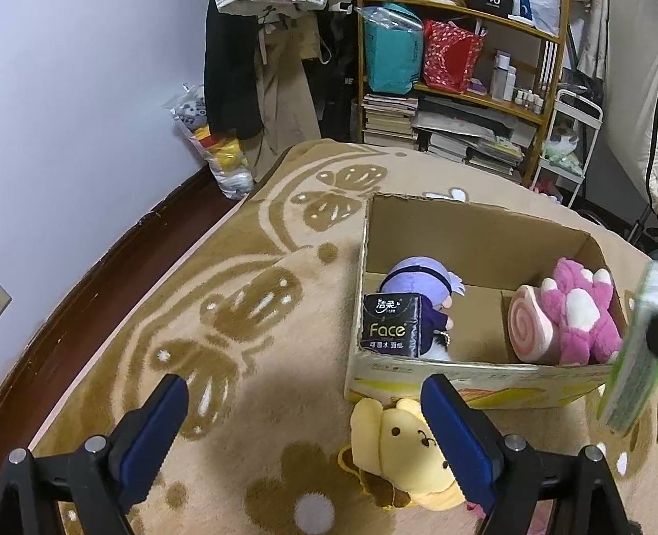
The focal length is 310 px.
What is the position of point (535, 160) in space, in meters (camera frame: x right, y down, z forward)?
(0.761, -0.402, 0.923)

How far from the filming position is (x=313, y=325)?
11.97 inches

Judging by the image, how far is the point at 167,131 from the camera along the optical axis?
0.971 metres

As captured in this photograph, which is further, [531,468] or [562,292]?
[562,292]

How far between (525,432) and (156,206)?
126.3cm

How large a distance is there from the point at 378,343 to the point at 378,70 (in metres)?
0.994

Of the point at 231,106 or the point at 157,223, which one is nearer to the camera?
the point at 231,106

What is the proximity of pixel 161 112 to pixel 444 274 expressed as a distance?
43.19 inches

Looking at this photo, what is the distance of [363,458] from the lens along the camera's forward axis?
0.189m

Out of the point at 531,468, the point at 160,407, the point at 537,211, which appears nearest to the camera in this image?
the point at 531,468

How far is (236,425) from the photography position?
0.776 feet

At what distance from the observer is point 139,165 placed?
92.3cm

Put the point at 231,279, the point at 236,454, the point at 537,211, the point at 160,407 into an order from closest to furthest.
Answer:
the point at 160,407
the point at 236,454
the point at 231,279
the point at 537,211

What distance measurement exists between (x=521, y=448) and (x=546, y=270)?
0.295 metres

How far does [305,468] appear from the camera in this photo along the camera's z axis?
21.3cm

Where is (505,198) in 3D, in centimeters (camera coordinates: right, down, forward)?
(29.9, -12.0, 46.3)

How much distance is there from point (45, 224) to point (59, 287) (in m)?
0.225

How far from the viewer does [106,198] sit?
84.0 centimetres

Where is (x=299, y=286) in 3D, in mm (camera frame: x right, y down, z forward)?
(-32, 20, 335)

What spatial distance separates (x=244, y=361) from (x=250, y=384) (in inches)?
0.97

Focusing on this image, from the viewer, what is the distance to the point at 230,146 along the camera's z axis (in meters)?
1.033

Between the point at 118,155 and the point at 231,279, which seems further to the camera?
the point at 118,155

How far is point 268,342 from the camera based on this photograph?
29.3 centimetres
